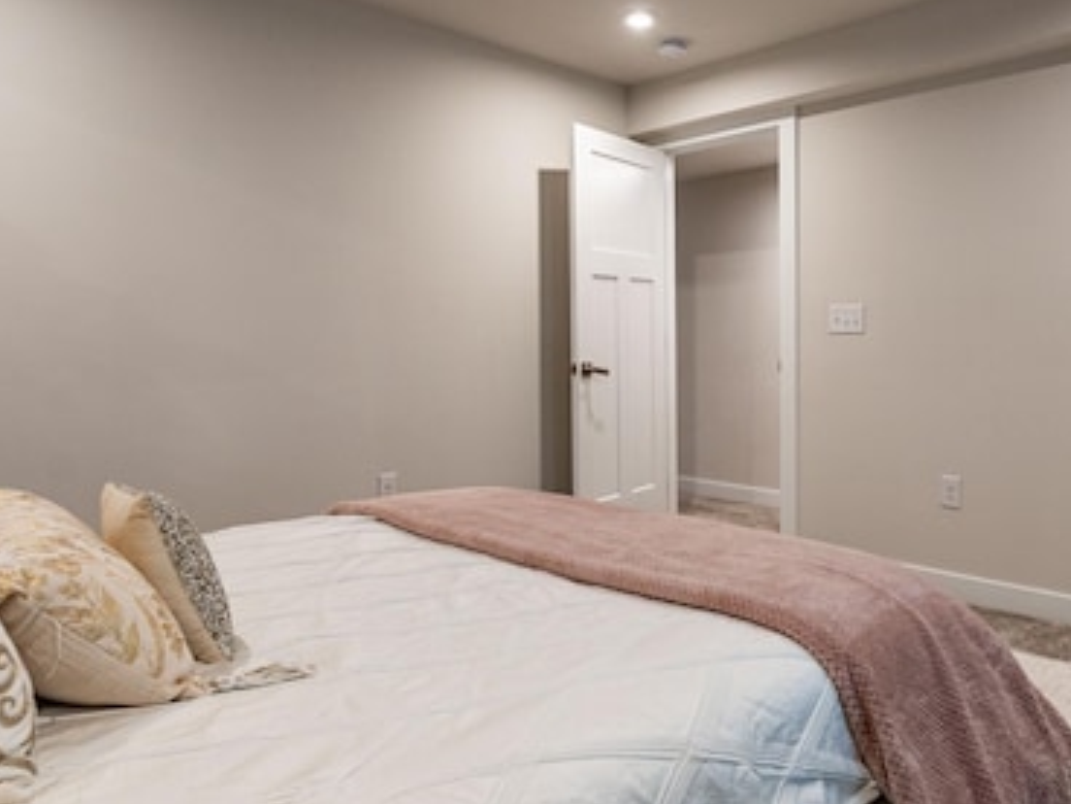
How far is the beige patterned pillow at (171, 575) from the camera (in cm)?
132.8
